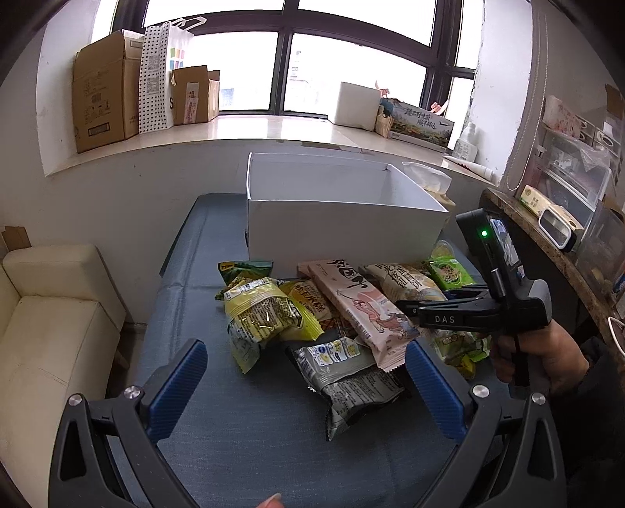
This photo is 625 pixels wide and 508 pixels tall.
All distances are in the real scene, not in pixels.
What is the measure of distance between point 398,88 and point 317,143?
80.2 centimetres

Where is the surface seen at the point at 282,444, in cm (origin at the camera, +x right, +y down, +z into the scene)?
(-2.4, 15.8, 17.6)

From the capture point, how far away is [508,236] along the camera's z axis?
0.173 meters

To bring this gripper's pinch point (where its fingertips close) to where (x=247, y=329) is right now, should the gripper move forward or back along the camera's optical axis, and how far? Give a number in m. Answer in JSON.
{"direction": "forward", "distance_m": 0.080}

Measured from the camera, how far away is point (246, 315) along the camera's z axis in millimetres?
216

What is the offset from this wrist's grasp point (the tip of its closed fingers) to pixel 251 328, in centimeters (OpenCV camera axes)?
(-5.2, 1.8, 8.0)

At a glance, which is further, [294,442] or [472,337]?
[472,337]

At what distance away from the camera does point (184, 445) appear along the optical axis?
0.155m

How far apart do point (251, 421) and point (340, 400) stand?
88 millimetres

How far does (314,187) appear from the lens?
45.7 cm

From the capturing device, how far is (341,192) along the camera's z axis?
47.6 cm

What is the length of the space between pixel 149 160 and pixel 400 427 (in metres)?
0.662

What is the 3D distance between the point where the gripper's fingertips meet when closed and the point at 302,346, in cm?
11.5

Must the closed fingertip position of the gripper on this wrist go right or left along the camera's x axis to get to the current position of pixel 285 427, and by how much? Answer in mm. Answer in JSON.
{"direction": "left", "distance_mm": 21}

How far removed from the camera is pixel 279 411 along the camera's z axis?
7.91 inches

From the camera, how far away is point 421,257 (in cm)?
36.6

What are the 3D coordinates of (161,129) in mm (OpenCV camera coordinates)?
(-476, -456, 571)

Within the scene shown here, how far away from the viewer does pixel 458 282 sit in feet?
0.987

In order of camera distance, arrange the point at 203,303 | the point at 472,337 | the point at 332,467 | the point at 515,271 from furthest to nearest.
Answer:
1. the point at 203,303
2. the point at 472,337
3. the point at 332,467
4. the point at 515,271

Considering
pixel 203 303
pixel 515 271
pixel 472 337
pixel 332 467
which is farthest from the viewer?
pixel 203 303

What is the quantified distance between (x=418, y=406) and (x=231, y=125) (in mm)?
769

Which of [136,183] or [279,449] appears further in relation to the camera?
[136,183]

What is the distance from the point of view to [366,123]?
776 mm

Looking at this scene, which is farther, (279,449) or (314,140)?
(314,140)

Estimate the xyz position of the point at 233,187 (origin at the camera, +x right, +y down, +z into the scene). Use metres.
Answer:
(-0.174, -0.193, 0.518)

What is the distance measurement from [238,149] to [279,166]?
0.421ft

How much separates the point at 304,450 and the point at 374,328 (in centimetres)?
13.5
